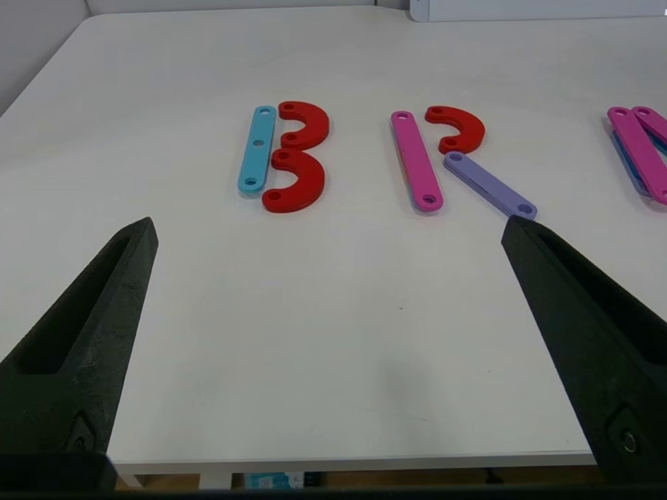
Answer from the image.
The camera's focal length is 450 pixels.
<question>At what distance from the camera does the spot at pixel (x=623, y=373) appear in cm? Answer in JSON.</question>
<answer>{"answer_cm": 8.2}</answer>
<question>Need depth of the spot at pixel (x=649, y=24) from the camera. Use cm. Answer in JSON.</question>
<answer>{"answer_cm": 52.8}</answer>
<question>the depth at the spot at pixel (x=510, y=468) in cm? Answer in JSON.</question>
<answer>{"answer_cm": 21.8}</answer>
